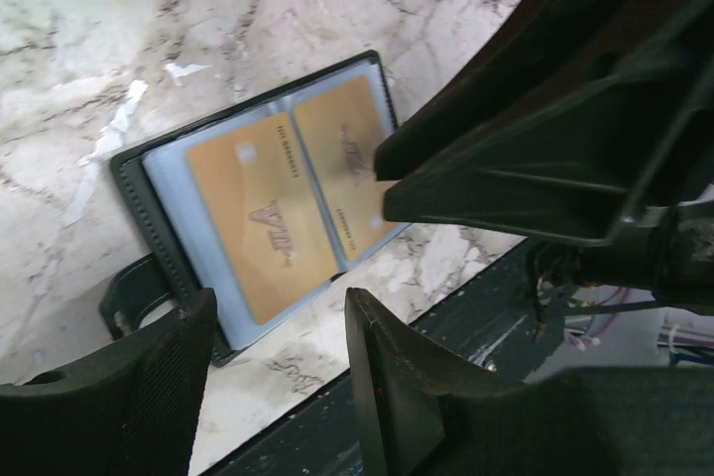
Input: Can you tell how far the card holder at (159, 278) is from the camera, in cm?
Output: 17.8 centimetres
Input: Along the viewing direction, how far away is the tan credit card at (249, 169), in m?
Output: 0.189 metres
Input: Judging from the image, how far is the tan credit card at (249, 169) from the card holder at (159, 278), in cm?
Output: 6.0 centimetres
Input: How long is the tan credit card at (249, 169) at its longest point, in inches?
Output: 3.3 inches
